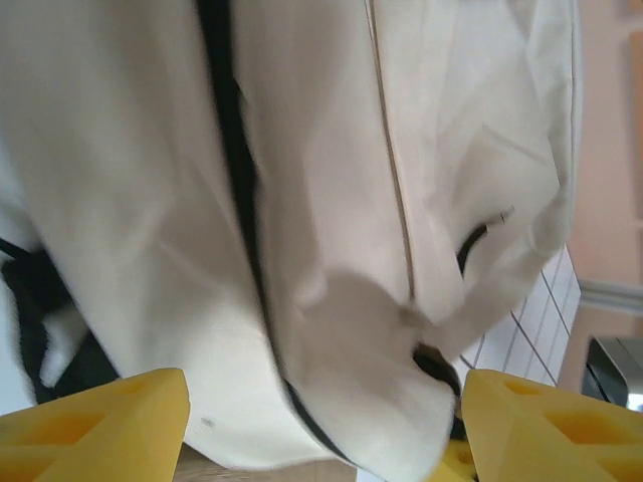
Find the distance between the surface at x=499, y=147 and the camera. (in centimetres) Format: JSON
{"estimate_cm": 29.6}
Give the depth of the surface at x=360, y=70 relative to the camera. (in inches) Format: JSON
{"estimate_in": 7.6}
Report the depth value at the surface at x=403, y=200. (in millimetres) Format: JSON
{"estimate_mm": 231}
